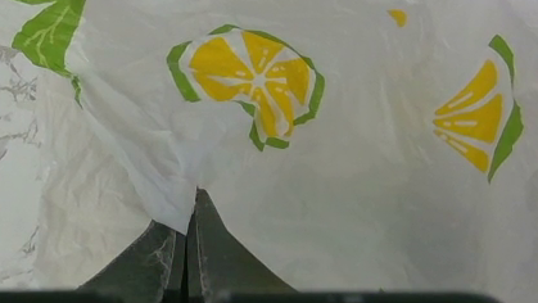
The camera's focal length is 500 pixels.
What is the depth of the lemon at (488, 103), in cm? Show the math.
True size ≈ 4.4 cm
Edges: (466, 86), (522, 130)
Size in the image = √((522 − 466)² + (130 − 86)²) = 71 px
Distance = focal length × true size ÷ size in the image = 500 × 4.4 ÷ 71 = 31.0 cm
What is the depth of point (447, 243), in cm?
32.0
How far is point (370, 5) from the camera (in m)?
0.344
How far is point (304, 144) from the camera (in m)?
0.311
